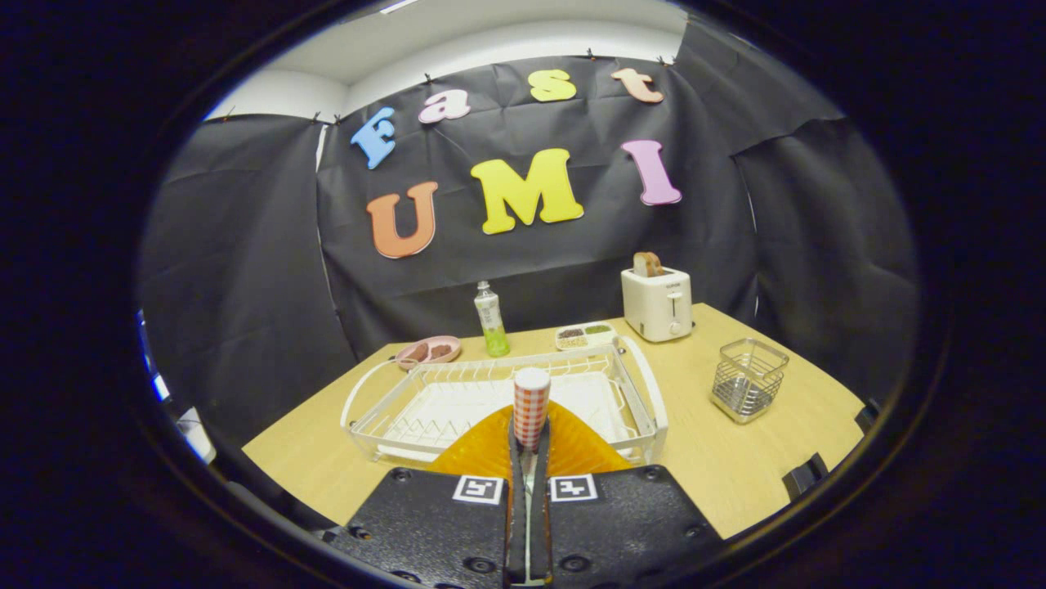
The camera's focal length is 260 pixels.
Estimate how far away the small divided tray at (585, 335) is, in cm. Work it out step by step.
Real span ≈ 16.8 cm
Edges: (555, 339), (615, 332)
Apparent span = √((615 - 555)² + (339 - 332)²) = 60 px
Depth = focal length · real span / apparent span = 260 · 16.8 / 60 = 72.8 cm
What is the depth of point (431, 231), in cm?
88.6
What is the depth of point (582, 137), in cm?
78.7
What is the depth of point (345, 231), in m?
0.868
